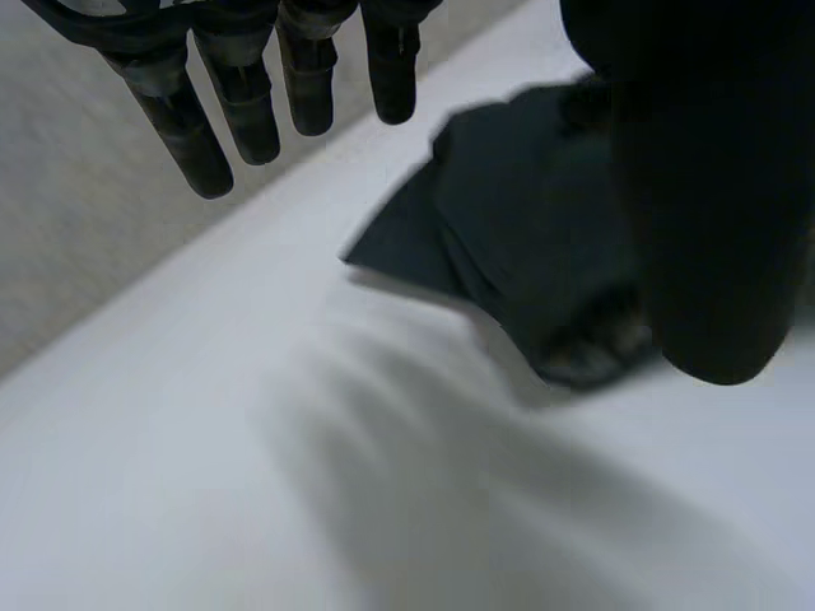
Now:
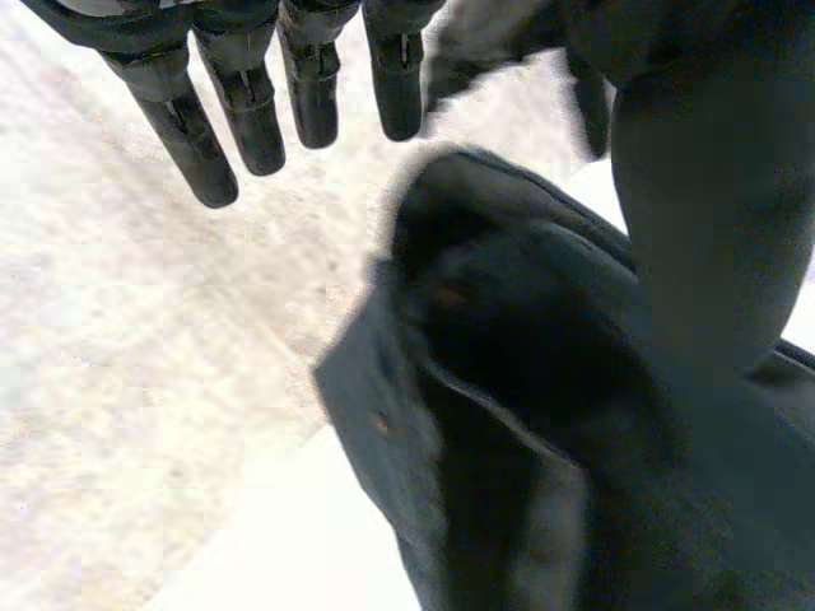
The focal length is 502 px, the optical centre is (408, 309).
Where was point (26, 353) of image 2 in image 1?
out of view
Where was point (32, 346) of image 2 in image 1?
out of view
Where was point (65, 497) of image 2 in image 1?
out of view
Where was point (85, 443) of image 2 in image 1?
out of view
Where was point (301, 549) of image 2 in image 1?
[236, 291]
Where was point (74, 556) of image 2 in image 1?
out of view
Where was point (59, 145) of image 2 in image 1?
out of view
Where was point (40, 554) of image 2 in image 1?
out of view
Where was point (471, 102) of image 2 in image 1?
out of view
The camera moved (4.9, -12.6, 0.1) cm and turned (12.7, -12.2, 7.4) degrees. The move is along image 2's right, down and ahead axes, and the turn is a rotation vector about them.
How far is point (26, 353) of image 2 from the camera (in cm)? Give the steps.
In image 1: out of view, so can't triangulate
Depth ≈ 59.7 cm
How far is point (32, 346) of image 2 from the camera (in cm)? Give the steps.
In image 1: out of view, so can't triangulate
Depth ≈ 59.9 cm
